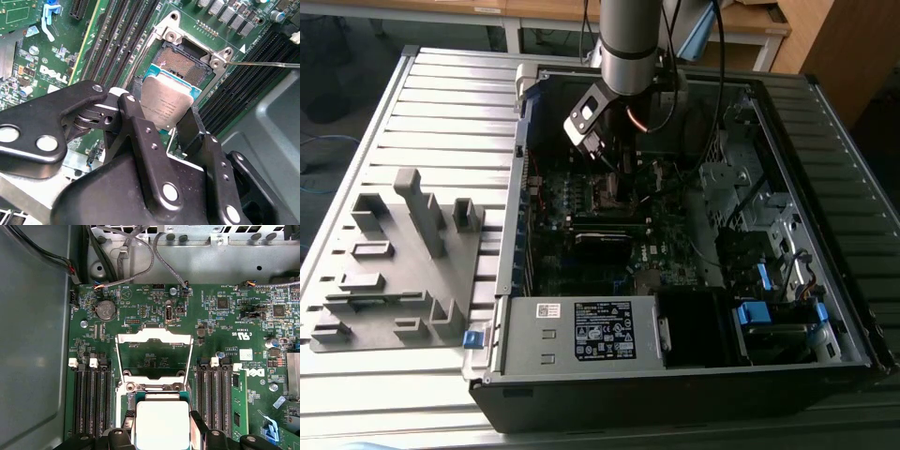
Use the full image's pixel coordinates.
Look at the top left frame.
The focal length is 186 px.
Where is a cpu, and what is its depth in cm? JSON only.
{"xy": [167, 106], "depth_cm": 14.1}
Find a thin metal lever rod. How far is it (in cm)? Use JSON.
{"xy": [267, 64], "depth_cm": 12.6}
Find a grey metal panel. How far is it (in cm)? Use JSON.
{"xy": [267, 130], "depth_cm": 17.0}
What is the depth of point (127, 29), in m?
0.149
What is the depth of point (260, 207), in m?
0.090
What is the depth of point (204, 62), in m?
0.165
